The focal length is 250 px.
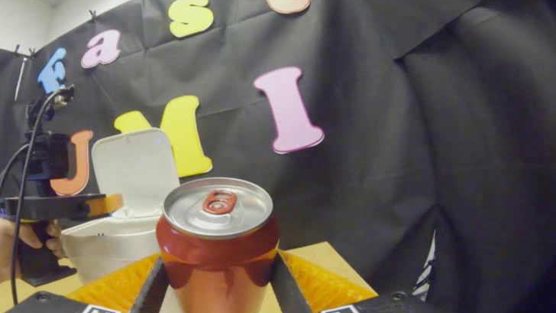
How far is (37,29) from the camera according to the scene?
930 millimetres

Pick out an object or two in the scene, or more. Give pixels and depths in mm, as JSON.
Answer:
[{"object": "red pop can", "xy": [218, 215], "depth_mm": 109}, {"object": "bin", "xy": [105, 246], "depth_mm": 255}]

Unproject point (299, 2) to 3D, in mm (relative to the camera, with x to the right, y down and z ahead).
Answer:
(121, -663, 769)

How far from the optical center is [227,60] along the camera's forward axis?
80.6 cm

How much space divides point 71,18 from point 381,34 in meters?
2.07

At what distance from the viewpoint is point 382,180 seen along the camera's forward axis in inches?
29.18

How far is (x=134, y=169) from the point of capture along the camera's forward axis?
44.0 cm

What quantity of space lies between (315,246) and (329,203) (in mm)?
175

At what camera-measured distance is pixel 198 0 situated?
32.43 inches

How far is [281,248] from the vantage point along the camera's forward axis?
2.564 ft

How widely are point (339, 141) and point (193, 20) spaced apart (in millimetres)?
791

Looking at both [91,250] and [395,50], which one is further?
[395,50]

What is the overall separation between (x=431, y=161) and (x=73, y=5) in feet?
8.39

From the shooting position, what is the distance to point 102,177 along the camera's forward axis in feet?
1.40

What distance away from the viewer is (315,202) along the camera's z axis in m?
0.77

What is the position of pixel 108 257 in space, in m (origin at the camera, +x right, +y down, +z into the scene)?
(-0.229, 0.170, 0.255)

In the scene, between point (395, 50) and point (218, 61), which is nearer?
point (395, 50)

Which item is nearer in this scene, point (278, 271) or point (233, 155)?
point (278, 271)
